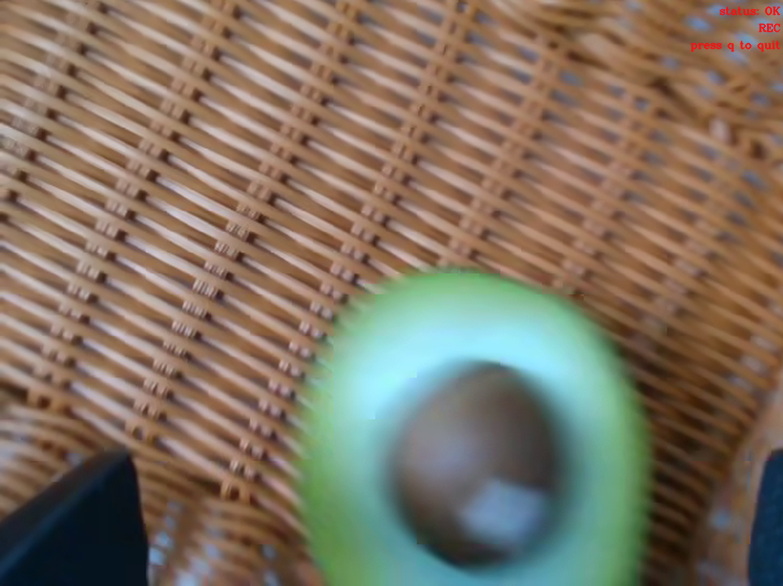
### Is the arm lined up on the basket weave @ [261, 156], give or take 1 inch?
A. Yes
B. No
B. No

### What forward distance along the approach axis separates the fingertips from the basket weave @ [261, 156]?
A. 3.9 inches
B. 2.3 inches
A. 3.9 inches

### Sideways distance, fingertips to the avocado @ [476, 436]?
Right by 0.3 inches

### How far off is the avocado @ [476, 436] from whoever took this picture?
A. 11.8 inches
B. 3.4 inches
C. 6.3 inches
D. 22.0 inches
C. 6.3 inches

